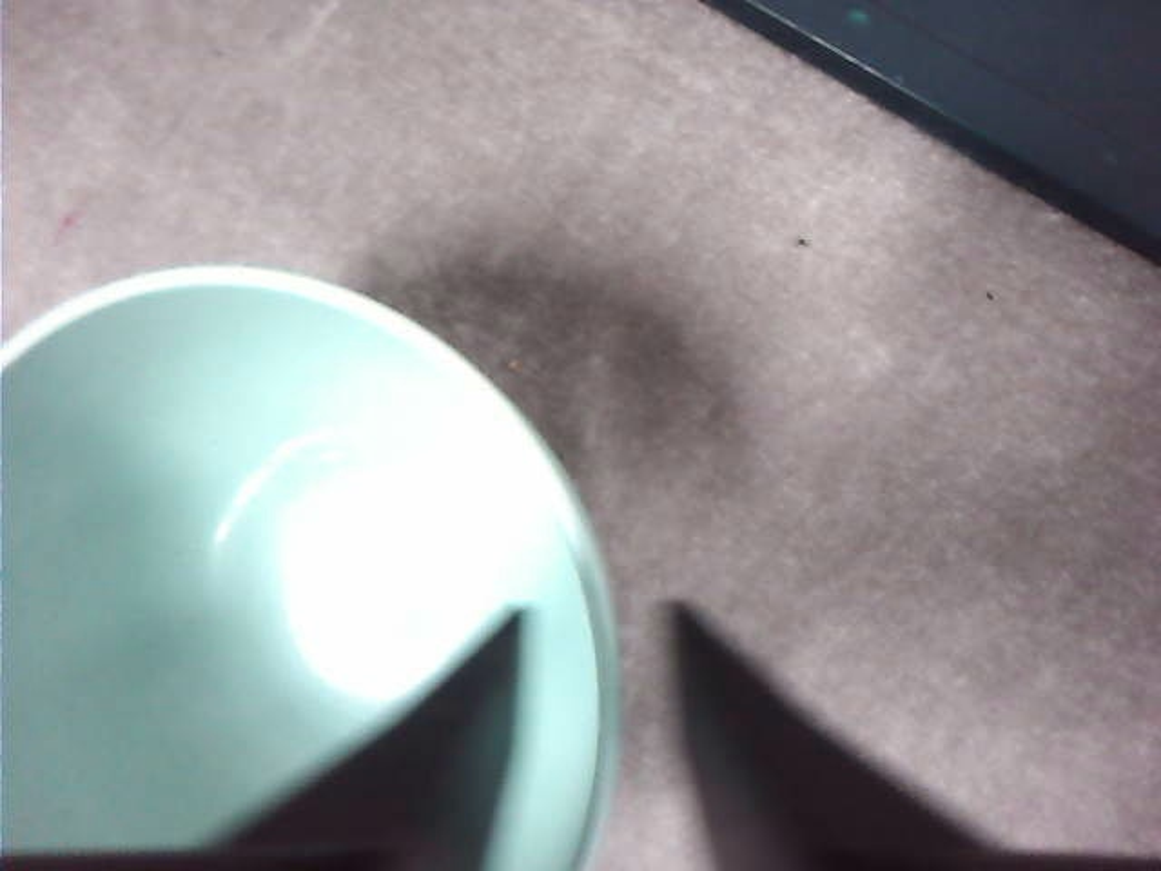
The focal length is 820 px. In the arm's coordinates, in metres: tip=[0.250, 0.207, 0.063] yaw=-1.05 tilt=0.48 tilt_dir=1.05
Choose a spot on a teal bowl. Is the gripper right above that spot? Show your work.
Teal bowl: pixel (276, 507)
Going straight down, the gripper lands at: (604, 626)
Error right in the picture ~ -0.075 m
Error up in the picture ~ 0.016 m
Picture right, in the arm's axes = (cos(yaw), sin(yaw)) = (cos(-1.05), sin(-1.05)) = (0.498, -0.867)
Picture up, in the arm's axes = (-sin(yaw), cos(yaw)) = (0.867, 0.498)
Move = error right * picture right + error up * picture up = -0.075 * (0.498, -0.867) + 0.016 * (0.867, 0.498) = (-0.023, 0.073) m
New position = tip + move = (0.250, 0.207) + (-0.023, 0.073) = (0.227, 0.280) m
Length of the move = sqrt((-0.023)**2 + 0.073**2) = 0.077 m
Lined up (within 0.02 m)? 0.077 >= 0.02, so no
